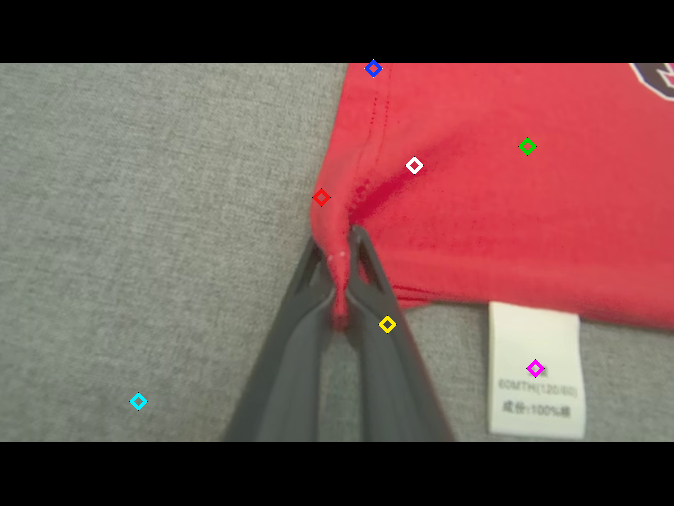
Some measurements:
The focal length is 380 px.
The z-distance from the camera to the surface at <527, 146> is 0.141 m.
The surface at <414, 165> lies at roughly 0.124 m from the camera.
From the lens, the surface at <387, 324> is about 0.075 m away.
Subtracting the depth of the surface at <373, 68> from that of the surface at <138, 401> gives -0.059 m.
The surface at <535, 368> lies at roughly 0.101 m from the camera.
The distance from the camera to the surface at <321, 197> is 0.106 m.
